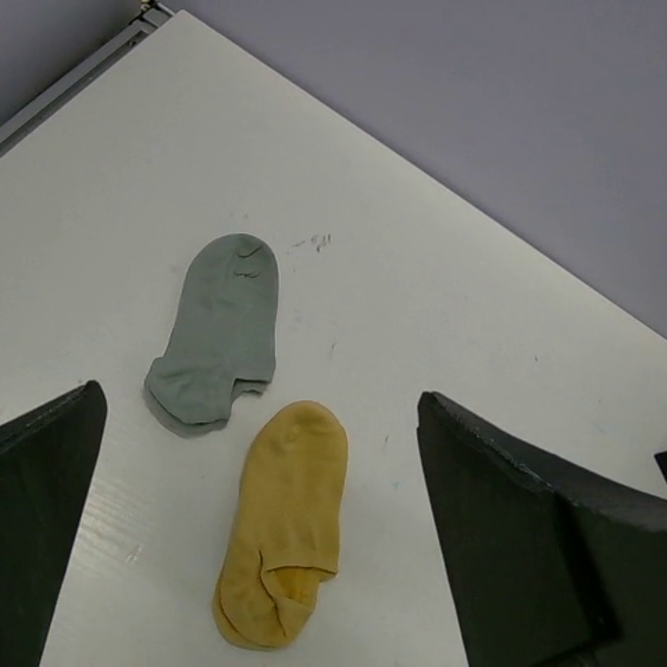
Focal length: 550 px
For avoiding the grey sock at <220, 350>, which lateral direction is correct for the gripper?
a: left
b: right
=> b
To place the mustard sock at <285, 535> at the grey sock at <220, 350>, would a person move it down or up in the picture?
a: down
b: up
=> b
